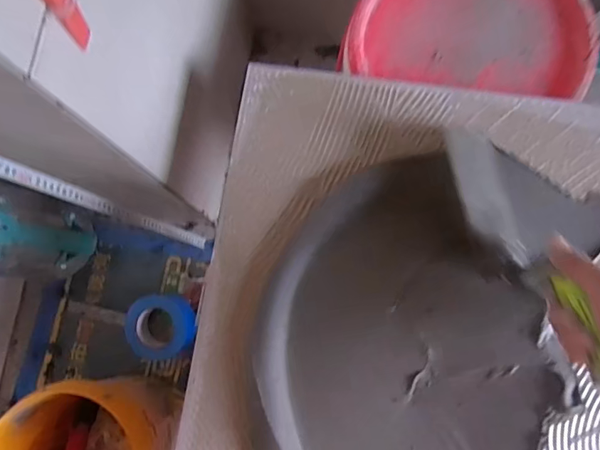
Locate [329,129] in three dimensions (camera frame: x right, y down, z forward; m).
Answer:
(0.036, -0.119, 0.544)

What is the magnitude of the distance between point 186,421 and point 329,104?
421 mm

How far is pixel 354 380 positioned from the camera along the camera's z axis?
0.474 m

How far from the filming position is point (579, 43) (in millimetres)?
555

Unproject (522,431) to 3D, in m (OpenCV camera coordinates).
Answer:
(0.236, 0.221, 0.442)

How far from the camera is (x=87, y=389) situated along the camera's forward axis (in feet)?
2.046

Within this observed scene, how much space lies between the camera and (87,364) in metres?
0.856

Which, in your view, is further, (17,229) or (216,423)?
(17,229)

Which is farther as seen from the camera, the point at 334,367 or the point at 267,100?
the point at 267,100

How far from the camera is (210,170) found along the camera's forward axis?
29.95 inches

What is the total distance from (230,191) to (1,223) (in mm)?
460

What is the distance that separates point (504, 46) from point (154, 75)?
0.457m

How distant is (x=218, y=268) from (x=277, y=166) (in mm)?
149

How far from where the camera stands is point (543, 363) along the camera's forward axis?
1.492 ft

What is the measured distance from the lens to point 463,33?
592 mm

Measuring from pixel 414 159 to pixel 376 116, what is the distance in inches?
3.22

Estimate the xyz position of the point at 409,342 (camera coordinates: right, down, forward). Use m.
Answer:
(0.125, 0.136, 0.482)

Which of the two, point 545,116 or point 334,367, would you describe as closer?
point 334,367

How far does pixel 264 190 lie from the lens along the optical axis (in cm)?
53.5

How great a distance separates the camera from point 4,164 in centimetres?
50.6

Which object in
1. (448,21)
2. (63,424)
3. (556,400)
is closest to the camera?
(556,400)

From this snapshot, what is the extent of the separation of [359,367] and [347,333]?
4.0 cm

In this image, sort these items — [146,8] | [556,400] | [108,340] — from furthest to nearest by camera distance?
[108,340]
[146,8]
[556,400]
